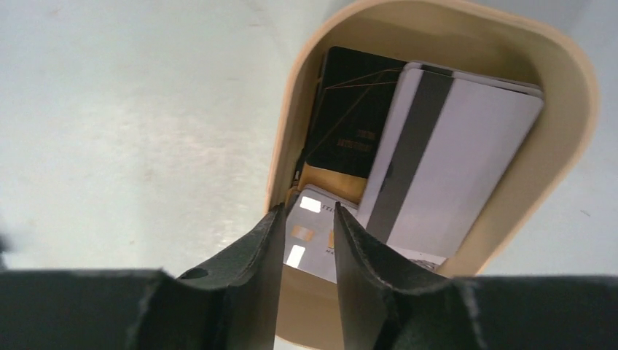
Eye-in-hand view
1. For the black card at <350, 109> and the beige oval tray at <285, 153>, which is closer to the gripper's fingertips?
The beige oval tray.
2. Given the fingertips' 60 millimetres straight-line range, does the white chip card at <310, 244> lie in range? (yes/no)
Yes.
